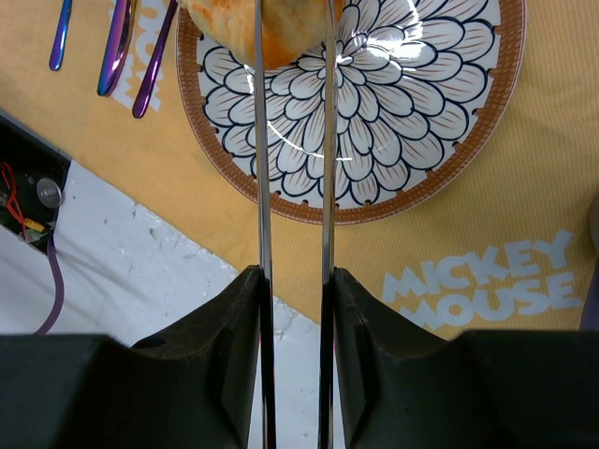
The left/right gap between the gripper fingers and the plate seen at (x=427, y=67) measures 7.8 cm right.
The lateral offset of the bread seen at (x=294, y=23) from the gripper fingertips is 0.2 cm left.
Along the tool axis, the plate seen at (x=427, y=67) sits beyond the tool tip by 13.5 cm.
